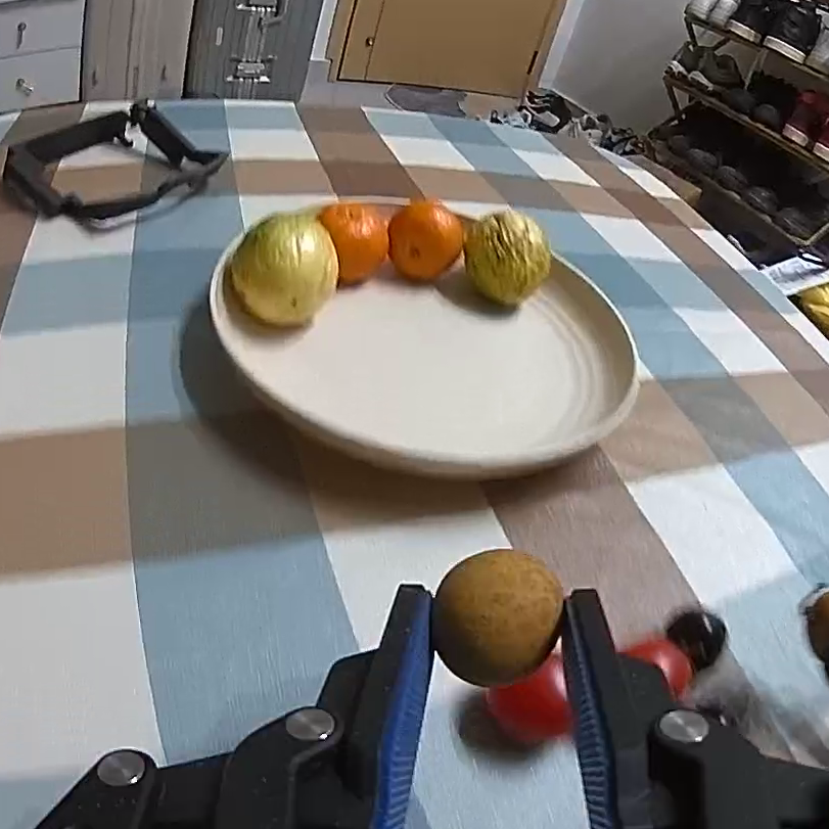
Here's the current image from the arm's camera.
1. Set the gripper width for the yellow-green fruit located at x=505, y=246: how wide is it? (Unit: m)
0.043m
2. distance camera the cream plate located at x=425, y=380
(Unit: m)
0.272m
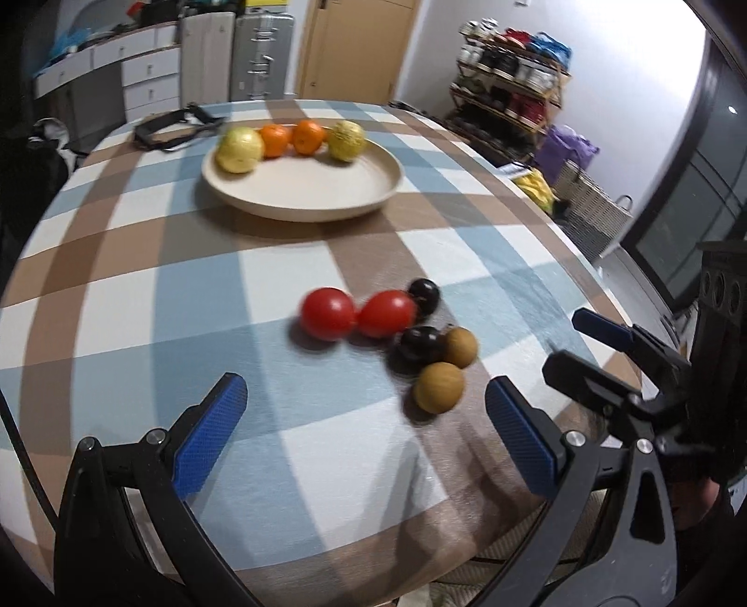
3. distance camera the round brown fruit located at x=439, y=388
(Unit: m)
0.134m
